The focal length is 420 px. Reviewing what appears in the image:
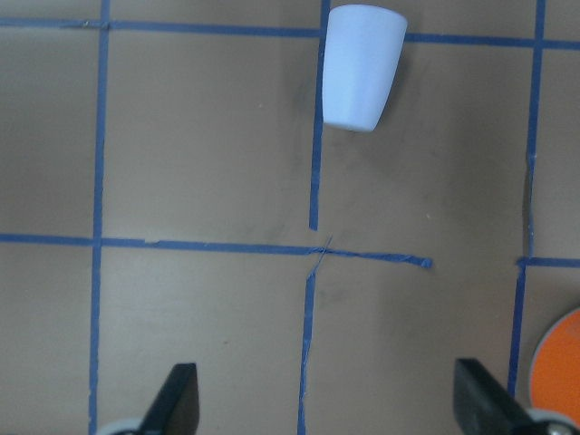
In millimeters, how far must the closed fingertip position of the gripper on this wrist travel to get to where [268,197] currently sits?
323

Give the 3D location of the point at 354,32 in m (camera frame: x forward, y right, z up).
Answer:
(0.390, 0.059, 0.173)

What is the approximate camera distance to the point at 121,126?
0.466m

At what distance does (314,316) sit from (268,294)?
5.8 centimetres

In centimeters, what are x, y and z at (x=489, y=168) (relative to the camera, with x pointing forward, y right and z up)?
(46.5, 22.0, 5.6)

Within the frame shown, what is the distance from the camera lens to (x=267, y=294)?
18.83 inches

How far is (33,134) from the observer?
46.7cm

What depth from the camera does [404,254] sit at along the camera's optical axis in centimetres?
47.3

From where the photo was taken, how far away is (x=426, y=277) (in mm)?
475

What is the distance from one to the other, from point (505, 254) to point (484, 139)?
0.429 feet

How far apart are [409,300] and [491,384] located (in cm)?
36.3

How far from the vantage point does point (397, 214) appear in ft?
1.543

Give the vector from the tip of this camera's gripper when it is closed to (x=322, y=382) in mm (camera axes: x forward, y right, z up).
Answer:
(325, 24, -131)

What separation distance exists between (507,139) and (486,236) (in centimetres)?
11.0

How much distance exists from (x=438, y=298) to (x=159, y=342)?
322 millimetres

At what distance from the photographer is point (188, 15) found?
1.498 ft

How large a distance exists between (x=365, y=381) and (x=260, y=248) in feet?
0.643

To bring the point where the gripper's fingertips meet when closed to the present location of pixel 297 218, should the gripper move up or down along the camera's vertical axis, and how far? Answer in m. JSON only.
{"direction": "up", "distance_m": 0.058}

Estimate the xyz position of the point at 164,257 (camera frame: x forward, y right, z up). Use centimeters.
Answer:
(47.6, -14.3, -4.4)

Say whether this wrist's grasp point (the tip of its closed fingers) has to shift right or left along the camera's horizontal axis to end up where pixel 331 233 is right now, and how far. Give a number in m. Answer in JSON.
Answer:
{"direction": "right", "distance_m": 0.033}

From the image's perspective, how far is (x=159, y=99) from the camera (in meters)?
0.463

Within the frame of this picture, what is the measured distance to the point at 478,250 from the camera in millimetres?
472
